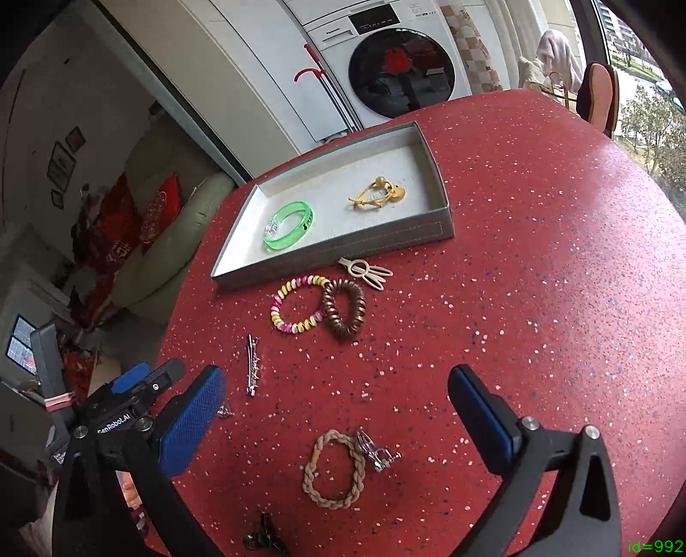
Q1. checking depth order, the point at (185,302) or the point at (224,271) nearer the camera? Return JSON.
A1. {"result": "point at (224,271)"}

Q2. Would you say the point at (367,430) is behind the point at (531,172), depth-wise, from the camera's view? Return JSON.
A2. {"result": false}

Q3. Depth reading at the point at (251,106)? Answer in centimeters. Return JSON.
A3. {"result_cm": 80.6}

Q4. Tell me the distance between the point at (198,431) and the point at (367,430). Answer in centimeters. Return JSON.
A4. {"result_cm": 12.6}

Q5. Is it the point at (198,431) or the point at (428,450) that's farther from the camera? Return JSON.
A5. {"result": "point at (428,450)"}

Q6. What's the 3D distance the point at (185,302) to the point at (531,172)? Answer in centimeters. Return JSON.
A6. {"result_cm": 54.4}

